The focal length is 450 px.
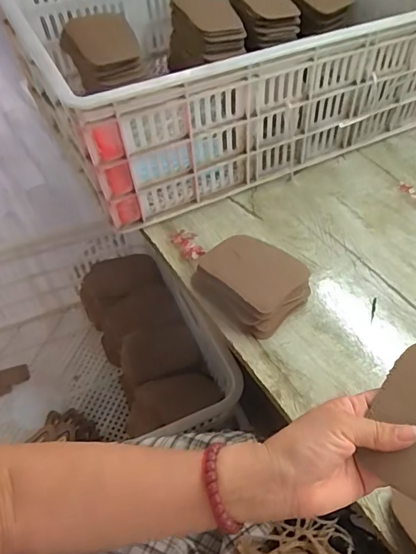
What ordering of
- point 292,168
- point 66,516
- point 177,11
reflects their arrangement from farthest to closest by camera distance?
1. point 177,11
2. point 292,168
3. point 66,516

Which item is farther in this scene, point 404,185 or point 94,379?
point 94,379

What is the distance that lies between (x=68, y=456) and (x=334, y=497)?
0.193 m

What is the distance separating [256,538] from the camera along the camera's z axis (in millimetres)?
378

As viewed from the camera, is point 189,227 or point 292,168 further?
point 292,168

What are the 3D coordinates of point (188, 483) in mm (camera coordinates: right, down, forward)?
(-11, 146, 301)

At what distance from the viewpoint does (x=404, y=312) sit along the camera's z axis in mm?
523

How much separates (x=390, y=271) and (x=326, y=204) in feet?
0.487

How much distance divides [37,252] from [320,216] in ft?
1.668

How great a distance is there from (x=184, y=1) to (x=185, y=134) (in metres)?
0.406

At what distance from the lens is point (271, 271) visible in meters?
0.509

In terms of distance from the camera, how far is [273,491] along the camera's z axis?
294 millimetres

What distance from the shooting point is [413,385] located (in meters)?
0.321

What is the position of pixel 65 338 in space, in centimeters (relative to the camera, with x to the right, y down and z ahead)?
(-27.6, 13.7, 96.1)

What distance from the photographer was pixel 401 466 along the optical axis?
29.2 cm

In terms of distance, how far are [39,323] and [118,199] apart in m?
0.487

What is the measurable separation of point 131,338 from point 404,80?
23.86 inches

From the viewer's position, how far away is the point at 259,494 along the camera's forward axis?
0.296 metres

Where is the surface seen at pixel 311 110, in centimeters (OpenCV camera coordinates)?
(15.2, -22.5, 64.3)

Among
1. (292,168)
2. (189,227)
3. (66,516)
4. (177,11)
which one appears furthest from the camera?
(177,11)

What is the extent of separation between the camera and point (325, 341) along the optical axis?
0.505m

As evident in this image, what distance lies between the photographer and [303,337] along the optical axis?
511mm

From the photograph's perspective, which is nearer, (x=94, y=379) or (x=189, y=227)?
(x=189, y=227)
